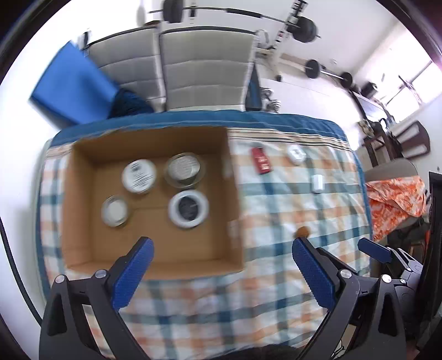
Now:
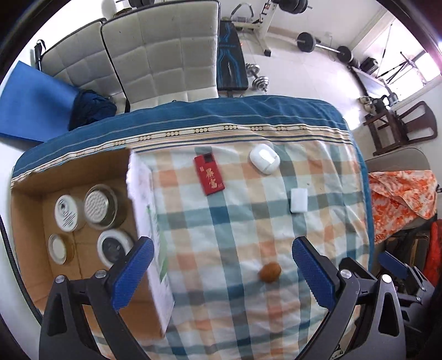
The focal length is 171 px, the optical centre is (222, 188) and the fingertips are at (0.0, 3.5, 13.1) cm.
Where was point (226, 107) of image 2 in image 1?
[268, 118]
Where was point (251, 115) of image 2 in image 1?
[285, 125]
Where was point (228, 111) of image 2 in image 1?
[270, 121]
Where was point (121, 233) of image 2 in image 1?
[200, 193]
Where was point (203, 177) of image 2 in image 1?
[257, 162]
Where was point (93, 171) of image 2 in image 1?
[181, 142]
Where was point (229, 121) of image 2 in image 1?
[272, 128]
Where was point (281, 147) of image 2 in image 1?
[305, 149]
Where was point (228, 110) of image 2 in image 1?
[270, 120]
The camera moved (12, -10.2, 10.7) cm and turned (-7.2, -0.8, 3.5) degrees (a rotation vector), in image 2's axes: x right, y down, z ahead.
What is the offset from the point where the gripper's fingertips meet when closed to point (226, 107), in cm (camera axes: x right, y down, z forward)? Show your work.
Match in image 1: (268, 118)
Lens distortion: too large to triangulate
Depth ~ 30.8 cm
Right of the camera ~ 0.8 cm
Down from the camera ~ -15.9 cm
From the fingertips = (right, down, depth) - fingertips = (0.8, -15.9, 30.8) - (0.0, 3.5, 13.1) = (0.8, -19.4, 17.7) cm
Between the fingers? no
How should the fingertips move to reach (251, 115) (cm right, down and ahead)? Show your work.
Match in image 1: (285, 125)
Lens distortion: too large to triangulate
Depth ~ 30.8 cm
Right of the camera ~ 5.7 cm
Down from the camera ~ -14.3 cm
From the fingertips = (right, down, depth) - fingertips = (5.7, -14.3, 30.8) - (0.0, 3.5, 13.1) = (5.7, -17.8, 17.7) cm
Between the fingers? no
